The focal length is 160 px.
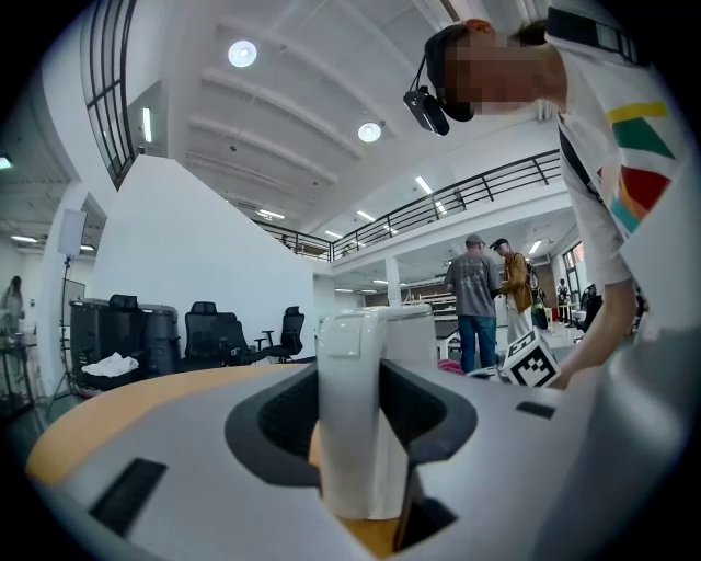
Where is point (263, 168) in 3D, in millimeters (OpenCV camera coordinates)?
(-3158, -4152, 4980)

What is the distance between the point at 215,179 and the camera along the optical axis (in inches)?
186.57

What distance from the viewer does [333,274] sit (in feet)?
20.143

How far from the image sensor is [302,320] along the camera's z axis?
281.6cm

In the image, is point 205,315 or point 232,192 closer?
point 205,315

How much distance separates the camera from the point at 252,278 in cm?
271.2

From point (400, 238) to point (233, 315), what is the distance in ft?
13.195

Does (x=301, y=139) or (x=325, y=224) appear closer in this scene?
(x=301, y=139)

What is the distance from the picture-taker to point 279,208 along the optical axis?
721.5 centimetres

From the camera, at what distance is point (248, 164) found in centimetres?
465.8

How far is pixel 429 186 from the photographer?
5.550 metres

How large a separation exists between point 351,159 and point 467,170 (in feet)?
12.872

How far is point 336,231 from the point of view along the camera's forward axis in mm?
8647

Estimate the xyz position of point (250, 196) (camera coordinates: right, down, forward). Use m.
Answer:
(-4.323, -3.687, 6.129)

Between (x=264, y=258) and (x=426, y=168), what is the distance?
17.618 feet

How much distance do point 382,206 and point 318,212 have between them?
9.668 feet

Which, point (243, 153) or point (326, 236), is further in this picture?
point (326, 236)

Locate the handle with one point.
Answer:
(356, 415)
